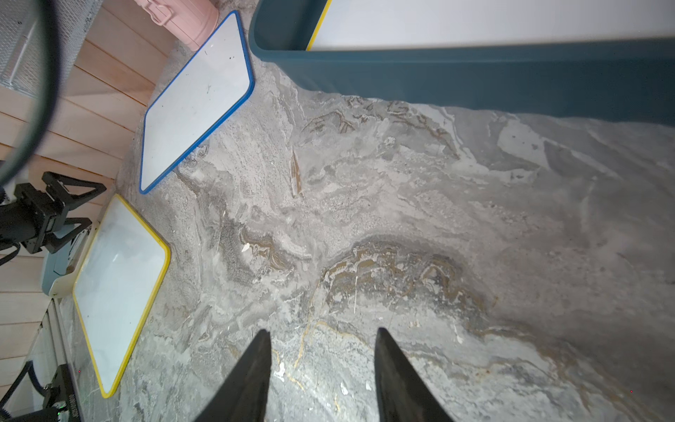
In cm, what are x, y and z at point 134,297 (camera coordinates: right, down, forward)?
(-28.8, 12.7, 35.9)

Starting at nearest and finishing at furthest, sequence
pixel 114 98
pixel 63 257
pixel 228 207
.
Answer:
1. pixel 228 207
2. pixel 63 257
3. pixel 114 98

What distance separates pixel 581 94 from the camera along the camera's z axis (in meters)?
0.115

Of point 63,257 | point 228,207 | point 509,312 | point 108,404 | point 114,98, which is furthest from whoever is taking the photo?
point 114,98

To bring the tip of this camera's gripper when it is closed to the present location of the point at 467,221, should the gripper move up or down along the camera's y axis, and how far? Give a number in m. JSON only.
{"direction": "up", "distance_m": 0.042}

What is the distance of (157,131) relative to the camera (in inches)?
18.40

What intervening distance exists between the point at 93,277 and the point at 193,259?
314mm

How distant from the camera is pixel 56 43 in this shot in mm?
383

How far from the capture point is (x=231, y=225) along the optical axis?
11.28 inches

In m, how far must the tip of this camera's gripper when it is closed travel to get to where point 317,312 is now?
0.112

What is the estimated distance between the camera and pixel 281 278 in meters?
0.230

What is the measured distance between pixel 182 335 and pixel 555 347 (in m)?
0.341

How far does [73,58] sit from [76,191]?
0.209 metres

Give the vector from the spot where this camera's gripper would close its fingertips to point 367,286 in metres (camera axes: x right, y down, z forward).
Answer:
(0.034, 0.007, 0.091)

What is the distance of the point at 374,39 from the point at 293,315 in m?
0.256

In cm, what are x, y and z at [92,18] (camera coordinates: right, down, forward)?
(-39.8, -30.5, 40.6)

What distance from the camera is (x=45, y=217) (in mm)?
355

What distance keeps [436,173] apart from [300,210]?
0.127 m

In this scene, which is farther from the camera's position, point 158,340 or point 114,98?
point 114,98

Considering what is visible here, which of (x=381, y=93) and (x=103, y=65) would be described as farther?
(x=103, y=65)

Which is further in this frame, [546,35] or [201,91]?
[201,91]

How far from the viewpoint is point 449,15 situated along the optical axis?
19.6 cm

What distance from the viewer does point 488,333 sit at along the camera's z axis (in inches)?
5.62

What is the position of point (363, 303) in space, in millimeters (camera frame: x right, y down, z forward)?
(31, 70, 185)

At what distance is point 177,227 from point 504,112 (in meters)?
0.395

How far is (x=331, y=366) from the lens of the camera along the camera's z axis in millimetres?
185

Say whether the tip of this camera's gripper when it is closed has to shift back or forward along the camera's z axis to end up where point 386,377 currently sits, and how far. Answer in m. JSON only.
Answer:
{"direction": "back", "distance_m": 0.017}
